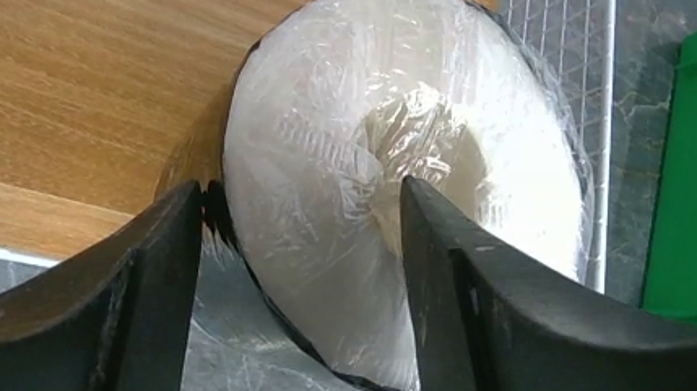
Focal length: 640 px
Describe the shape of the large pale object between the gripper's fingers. It is round, like a thick ring or roll with a hollow in the middle.
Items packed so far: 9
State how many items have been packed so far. 9 items
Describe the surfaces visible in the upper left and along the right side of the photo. There is a brown wood-grain surface at the upper left, and a grey surface with a metal wire rack and a green object on the right.
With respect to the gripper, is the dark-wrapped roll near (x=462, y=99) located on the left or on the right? right
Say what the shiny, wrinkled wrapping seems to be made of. It seems to be made of clear plastic film.
